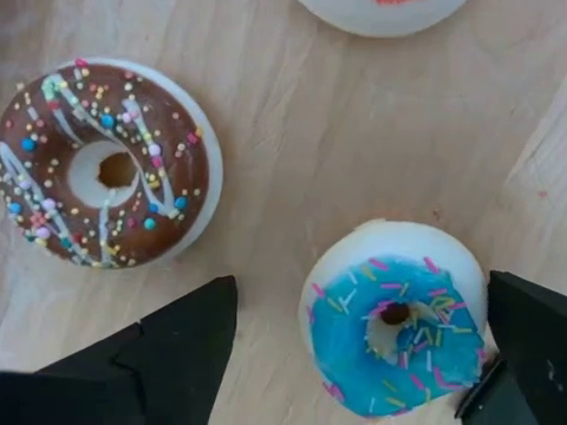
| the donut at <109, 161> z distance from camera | 94 millimeters |
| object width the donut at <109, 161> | 50 millimeters |
